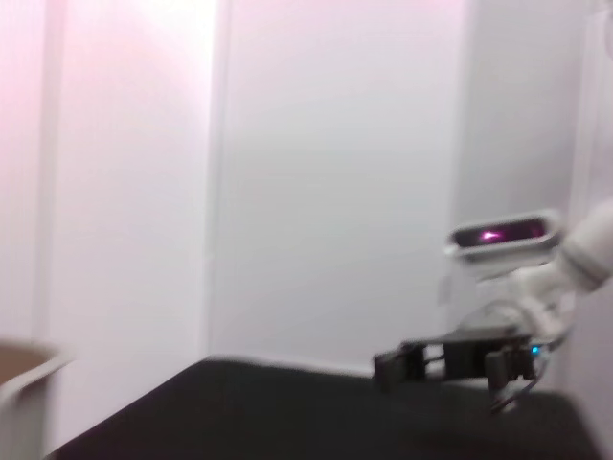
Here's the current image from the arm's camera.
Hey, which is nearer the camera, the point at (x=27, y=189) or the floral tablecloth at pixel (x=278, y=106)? This image doesn't seem to have a floral tablecloth in it.
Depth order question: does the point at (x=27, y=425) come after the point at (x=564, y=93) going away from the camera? no
